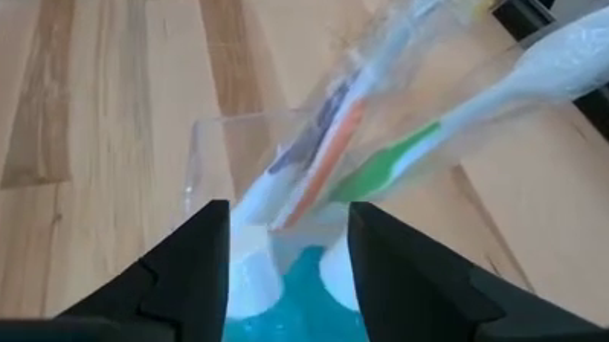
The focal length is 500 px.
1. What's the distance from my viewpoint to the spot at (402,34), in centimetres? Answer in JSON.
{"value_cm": 14.4}
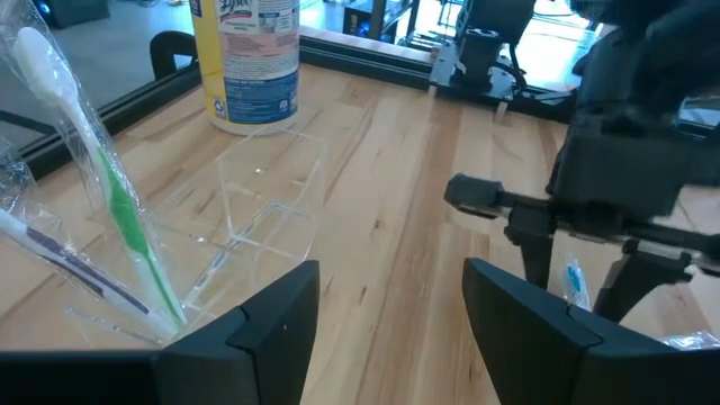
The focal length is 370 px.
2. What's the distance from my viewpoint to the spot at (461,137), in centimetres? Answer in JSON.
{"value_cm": 47.7}
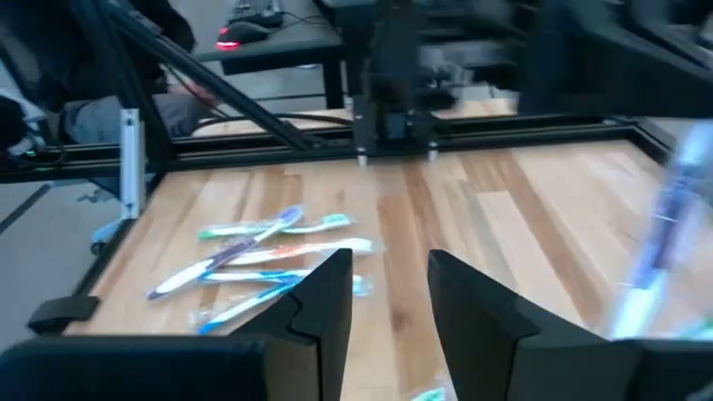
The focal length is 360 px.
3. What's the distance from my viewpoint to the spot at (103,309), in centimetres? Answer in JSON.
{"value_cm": 37.0}
